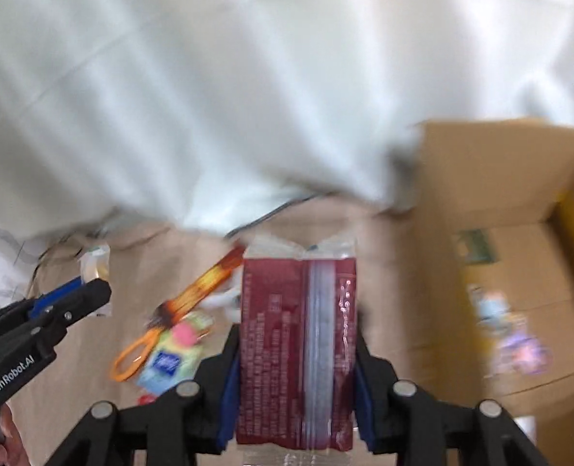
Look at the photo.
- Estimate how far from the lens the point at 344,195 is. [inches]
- It's 15.1 inches away.
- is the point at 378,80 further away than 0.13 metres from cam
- yes
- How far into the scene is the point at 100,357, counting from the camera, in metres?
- Somewhere near 0.332 metres.
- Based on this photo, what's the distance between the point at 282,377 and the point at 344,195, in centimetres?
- approx 31.9 centimetres
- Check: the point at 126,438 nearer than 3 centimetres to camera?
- no
